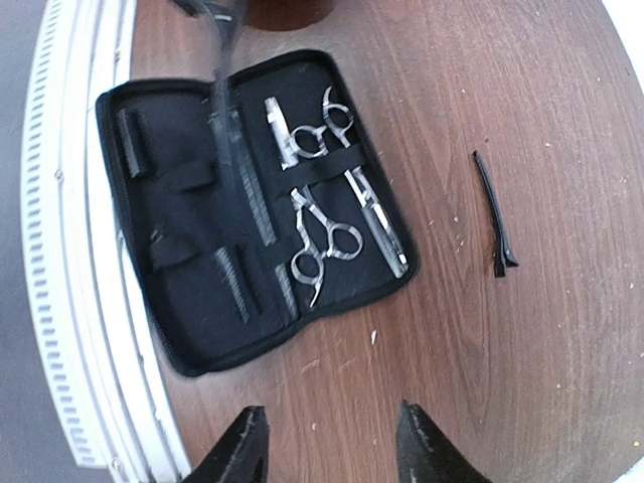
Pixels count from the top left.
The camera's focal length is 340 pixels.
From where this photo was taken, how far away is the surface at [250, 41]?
0.273m
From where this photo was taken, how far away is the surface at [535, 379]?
0.288m
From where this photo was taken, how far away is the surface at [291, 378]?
0.262m
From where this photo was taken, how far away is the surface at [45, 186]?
0.240m
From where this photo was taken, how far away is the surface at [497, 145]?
0.295m
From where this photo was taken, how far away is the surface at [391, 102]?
0.285m
